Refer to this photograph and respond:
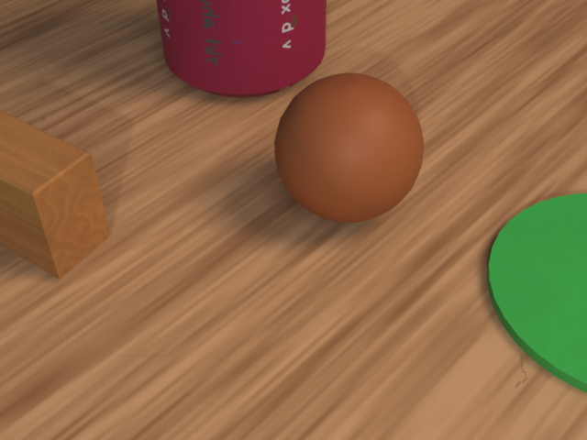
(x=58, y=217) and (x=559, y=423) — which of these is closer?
(x=559, y=423)

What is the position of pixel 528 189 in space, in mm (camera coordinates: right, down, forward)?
(94, -12, 315)

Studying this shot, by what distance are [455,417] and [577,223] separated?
0.10 meters

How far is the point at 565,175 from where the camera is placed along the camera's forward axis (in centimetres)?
32.1

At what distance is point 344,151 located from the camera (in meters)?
0.27

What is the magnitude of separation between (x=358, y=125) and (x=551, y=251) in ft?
0.28

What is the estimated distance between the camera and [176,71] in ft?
1.19

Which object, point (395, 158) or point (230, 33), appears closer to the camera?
point (395, 158)

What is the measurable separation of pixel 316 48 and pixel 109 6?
13.1 cm

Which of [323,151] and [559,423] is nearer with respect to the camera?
[559,423]

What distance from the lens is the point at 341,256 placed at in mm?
290

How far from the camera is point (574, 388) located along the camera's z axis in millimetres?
248

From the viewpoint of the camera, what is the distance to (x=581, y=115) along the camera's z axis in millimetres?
351

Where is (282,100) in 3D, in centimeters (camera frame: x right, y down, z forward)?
(-0.5, -5.4, 36.1)

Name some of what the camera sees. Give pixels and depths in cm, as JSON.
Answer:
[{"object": "ball", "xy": [348, 148], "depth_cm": 26.4}]

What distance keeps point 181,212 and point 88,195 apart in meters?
0.04

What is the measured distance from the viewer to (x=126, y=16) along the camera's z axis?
1.366 feet

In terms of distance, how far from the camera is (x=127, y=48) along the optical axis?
394 millimetres
